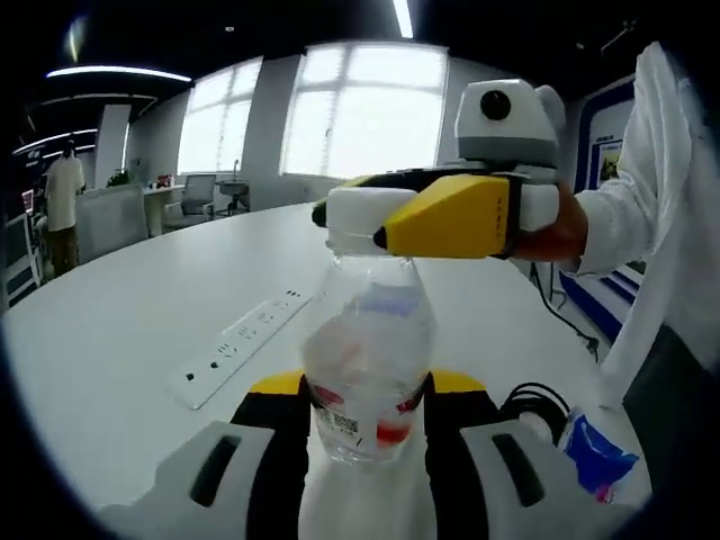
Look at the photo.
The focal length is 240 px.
proximity winner the point at <284, 323> vs the point at <266, 396>: The point at <266, 396>
the point at <251, 269> range from camera: 0.449 metres
the point at <506, 239> or the point at <297, 82> farther away: The point at <297, 82>
Distance (the point at <471, 442>, the point at <251, 269>): 0.483 metres
range delta the point at <465, 285> minus the point at <471, 442>: 0.501 metres
the point at <465, 285> / the point at <266, 396> distance: 0.551 metres
